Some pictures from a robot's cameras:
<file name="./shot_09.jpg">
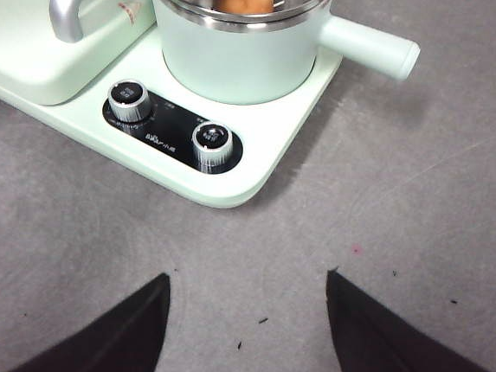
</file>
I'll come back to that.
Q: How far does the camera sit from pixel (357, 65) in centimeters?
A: 47.9
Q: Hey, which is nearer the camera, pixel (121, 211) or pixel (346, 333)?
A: pixel (346, 333)
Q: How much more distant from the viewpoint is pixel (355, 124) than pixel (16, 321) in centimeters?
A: 12.4
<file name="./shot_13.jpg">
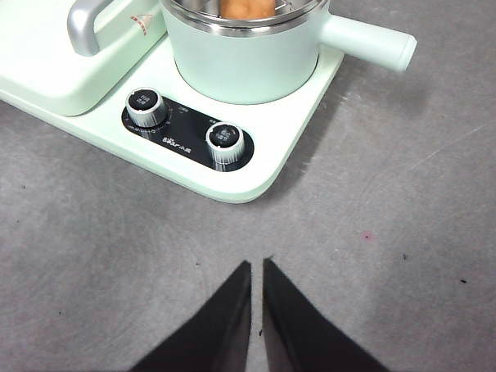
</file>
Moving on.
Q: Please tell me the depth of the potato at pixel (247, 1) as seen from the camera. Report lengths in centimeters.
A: 31.9
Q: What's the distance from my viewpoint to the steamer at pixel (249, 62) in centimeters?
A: 31.7
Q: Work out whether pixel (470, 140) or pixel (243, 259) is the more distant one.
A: pixel (470, 140)
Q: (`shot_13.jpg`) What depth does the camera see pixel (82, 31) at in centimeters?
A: 33.0
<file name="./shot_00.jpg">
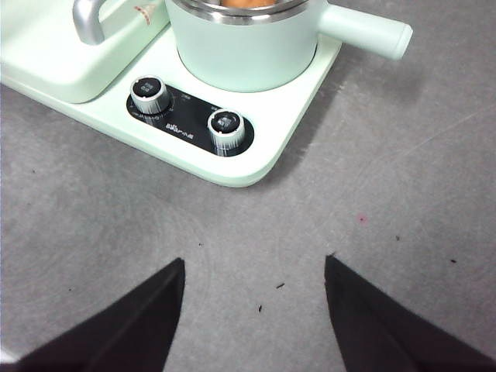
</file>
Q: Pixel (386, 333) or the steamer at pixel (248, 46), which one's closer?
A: pixel (386, 333)
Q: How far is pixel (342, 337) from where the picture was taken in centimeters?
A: 10.4
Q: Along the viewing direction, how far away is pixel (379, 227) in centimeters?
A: 34.8
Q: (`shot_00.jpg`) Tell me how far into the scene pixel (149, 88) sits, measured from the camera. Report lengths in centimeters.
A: 33.1
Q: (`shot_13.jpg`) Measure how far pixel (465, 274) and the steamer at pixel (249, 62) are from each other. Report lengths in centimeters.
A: 27.1
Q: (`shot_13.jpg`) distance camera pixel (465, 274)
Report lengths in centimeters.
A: 33.3
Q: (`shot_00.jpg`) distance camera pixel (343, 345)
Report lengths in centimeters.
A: 10.4
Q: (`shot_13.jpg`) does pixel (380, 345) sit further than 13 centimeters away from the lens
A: Yep.
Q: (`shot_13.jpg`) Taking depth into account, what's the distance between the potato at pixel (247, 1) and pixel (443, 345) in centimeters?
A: 33.3
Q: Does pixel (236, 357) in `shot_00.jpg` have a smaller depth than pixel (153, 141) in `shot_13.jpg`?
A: Yep.
